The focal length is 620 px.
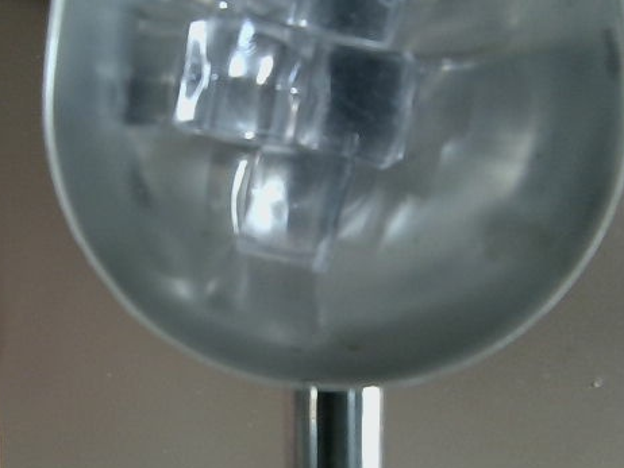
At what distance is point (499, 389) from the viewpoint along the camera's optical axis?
38.6cm

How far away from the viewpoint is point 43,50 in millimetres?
269

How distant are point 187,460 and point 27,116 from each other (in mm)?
225

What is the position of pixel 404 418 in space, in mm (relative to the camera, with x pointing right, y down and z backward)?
(57, 114, -386)

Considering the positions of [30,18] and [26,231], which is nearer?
[30,18]

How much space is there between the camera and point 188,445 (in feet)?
1.23

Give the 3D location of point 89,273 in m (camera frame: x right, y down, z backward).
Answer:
(-0.115, 0.020, -0.317)

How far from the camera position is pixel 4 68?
0.27 m

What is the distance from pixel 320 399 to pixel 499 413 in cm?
30.9

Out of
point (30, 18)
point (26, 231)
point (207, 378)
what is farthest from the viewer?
point (207, 378)

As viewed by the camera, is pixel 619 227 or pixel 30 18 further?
pixel 619 227

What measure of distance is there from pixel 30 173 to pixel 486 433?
310 mm

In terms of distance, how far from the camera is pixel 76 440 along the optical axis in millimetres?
362

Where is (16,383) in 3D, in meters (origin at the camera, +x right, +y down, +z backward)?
(-0.166, 0.085, -0.340)

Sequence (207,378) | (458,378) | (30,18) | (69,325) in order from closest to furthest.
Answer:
(30,18) → (69,325) → (207,378) → (458,378)

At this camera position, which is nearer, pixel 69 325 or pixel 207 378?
pixel 69 325

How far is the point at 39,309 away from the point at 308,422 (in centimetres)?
25.0

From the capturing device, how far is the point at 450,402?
0.39 meters

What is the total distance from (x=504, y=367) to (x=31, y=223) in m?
0.28

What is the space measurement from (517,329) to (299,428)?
0.24 m

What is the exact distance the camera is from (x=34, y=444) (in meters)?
0.36

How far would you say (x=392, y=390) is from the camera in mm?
376

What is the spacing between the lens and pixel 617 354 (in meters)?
0.39
